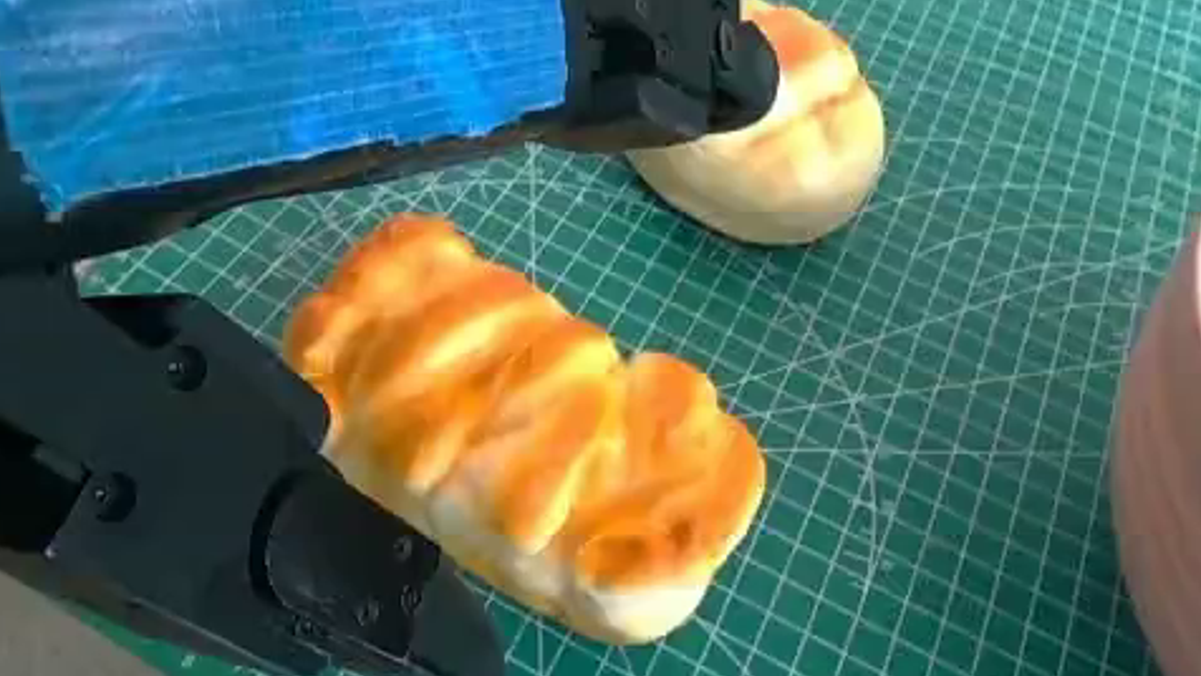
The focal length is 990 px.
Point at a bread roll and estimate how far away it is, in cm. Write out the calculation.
Pixel: (589, 480)
Edge pixels: (304, 302), (726, 555)
Apparent size = sqrt((726 - 304)**2 + (555 - 302)**2) = 492 px
Actual size ~ 10.5 cm
Distance = focal length * actual size / apparent size = 990 * 10.5 / 492 = 21.1 cm
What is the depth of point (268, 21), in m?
0.065
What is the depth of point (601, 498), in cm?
20.0
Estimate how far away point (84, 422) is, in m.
0.075
